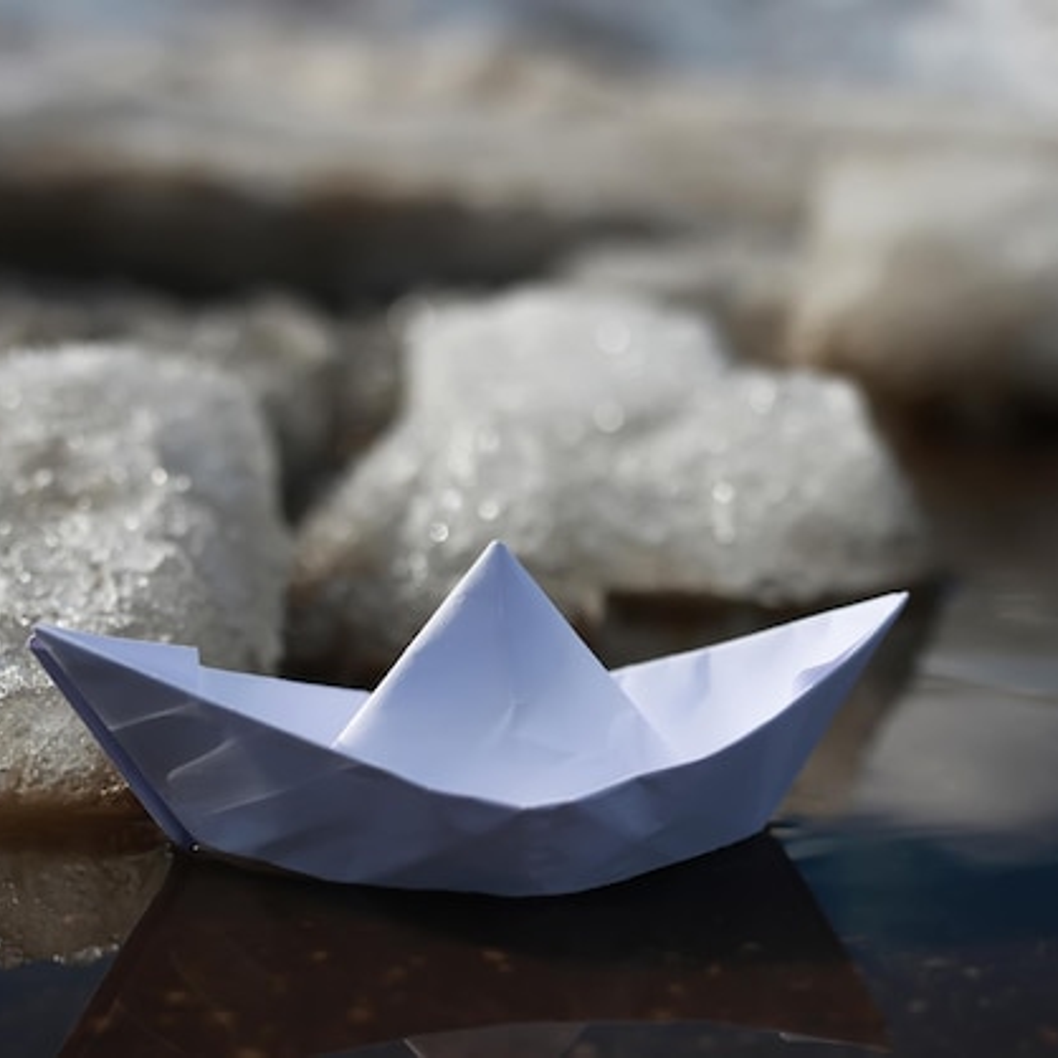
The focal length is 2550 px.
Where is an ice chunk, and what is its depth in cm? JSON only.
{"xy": [601, 474], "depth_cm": 83.5}
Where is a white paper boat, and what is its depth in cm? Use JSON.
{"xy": [472, 742], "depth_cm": 54.7}
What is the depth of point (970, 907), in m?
0.56
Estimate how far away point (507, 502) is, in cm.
77.3
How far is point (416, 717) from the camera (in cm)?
54.7
